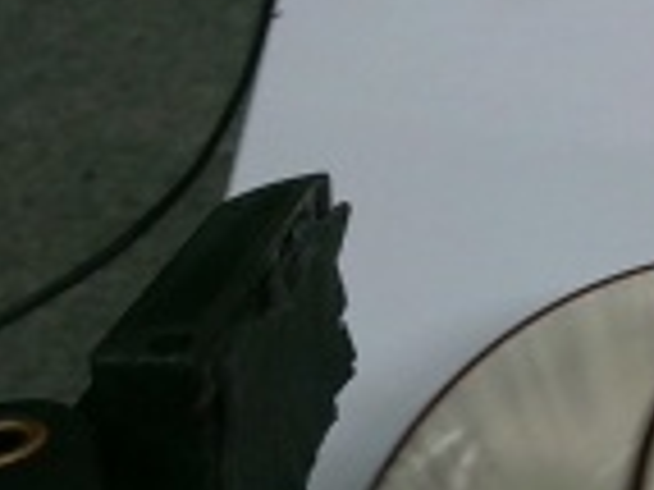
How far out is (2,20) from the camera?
50.45 inches

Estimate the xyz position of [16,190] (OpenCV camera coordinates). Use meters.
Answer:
(-0.311, -0.058, 1.102)

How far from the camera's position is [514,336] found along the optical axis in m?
0.172

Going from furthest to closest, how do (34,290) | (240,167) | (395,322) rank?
(34,290) → (240,167) → (395,322)

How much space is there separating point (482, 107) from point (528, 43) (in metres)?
0.030

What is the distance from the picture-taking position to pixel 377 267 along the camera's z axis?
0.222 meters

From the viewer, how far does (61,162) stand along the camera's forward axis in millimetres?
1129

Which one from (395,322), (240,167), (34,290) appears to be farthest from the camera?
(34,290)

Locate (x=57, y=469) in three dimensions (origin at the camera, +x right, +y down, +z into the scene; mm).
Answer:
(-17, 15, 71)

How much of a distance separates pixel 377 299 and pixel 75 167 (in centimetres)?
95.4

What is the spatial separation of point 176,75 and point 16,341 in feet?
1.277

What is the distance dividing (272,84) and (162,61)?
1.010 meters

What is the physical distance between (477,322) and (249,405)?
13.9cm

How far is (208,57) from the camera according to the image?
1.250m

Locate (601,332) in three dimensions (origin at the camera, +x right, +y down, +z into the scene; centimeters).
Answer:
(5.1, 1.6, 18.0)

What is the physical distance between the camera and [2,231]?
1.069 meters

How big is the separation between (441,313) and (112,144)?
97.8 centimetres

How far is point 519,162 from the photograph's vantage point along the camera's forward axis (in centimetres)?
24.2

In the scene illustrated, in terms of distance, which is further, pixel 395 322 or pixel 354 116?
pixel 354 116

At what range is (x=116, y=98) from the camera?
1.198 metres

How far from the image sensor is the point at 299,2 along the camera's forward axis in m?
0.282

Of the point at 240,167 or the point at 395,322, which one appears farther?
the point at 240,167

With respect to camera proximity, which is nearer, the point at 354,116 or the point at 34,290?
the point at 354,116
